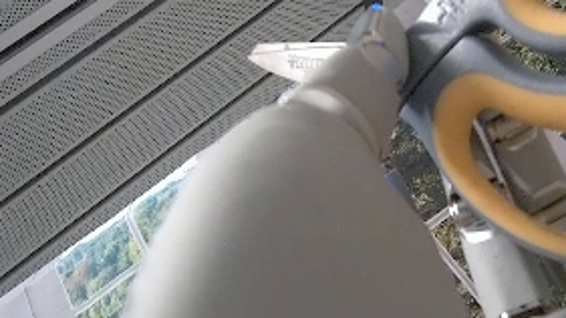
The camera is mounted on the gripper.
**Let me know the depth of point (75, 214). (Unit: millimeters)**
roughly 1627 mm

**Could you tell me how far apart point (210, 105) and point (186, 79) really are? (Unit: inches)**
roughly 4.7 in

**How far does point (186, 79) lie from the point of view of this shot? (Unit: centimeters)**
roughly 156.1 cm

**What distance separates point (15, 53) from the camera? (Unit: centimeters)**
roughly 131.5 cm

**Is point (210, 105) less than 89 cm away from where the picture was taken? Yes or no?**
no

